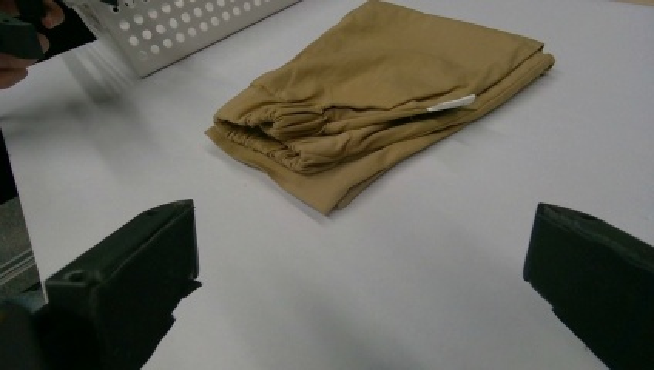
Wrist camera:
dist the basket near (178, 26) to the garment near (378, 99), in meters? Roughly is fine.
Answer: 0.26 m
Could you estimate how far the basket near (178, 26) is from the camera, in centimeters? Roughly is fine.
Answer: 36 cm
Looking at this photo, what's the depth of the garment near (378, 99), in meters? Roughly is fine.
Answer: 0.23 m
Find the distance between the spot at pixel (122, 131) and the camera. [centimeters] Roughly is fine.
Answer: 30 cm
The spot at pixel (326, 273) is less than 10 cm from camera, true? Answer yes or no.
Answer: no
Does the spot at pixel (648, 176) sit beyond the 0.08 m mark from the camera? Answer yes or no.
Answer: yes
